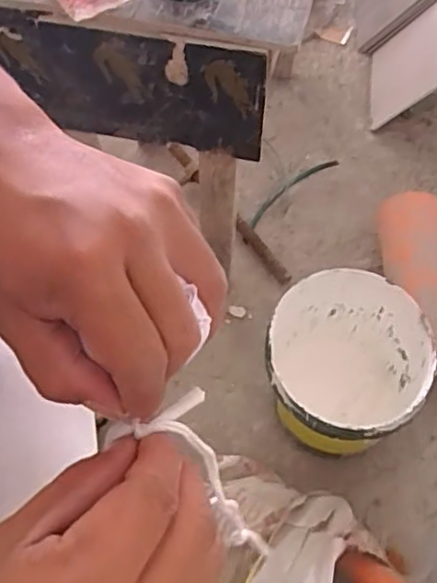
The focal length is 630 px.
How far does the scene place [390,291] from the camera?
1.253 metres

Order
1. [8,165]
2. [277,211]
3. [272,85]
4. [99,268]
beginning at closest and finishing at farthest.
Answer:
[99,268]
[8,165]
[277,211]
[272,85]

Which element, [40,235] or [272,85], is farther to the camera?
[272,85]

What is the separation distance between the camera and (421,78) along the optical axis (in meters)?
1.769

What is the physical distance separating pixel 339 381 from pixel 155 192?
1254mm

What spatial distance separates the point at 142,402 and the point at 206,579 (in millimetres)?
66

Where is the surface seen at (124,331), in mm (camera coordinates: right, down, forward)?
(-34, 13, 235)

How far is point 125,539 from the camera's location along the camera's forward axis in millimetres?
218

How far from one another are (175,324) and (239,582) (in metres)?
1.120

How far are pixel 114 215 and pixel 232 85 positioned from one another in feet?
2.365

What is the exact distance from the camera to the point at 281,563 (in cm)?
116.8

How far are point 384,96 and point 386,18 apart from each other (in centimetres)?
28.6

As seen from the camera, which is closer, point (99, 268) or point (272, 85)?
point (99, 268)

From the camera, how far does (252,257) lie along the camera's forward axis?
163.0cm

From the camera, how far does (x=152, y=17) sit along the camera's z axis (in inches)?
32.99

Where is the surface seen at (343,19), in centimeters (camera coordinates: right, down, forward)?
(43.8, -94.9, 207.1)

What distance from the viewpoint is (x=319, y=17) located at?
215.6 cm

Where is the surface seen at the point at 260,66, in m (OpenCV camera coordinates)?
(0.060, -0.319, 0.856)

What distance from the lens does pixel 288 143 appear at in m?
1.893

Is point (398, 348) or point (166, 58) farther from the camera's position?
point (398, 348)

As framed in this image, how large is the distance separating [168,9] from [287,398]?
2.276 feet

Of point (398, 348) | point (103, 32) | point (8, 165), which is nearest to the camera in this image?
point (8, 165)

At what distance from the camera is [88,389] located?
258mm
